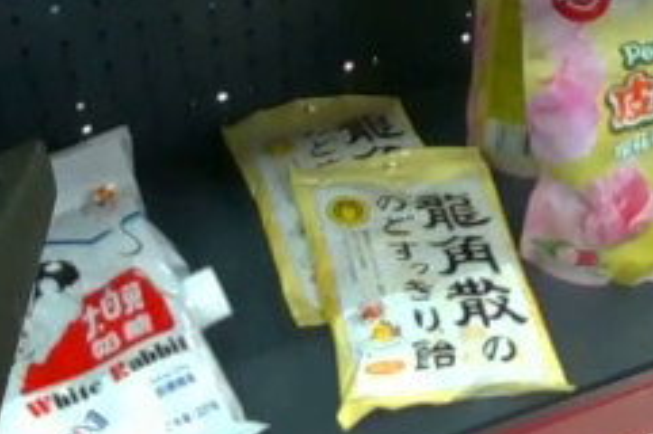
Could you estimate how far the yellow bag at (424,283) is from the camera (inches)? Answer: 20.7
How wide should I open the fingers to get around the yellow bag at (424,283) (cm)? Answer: 12.2
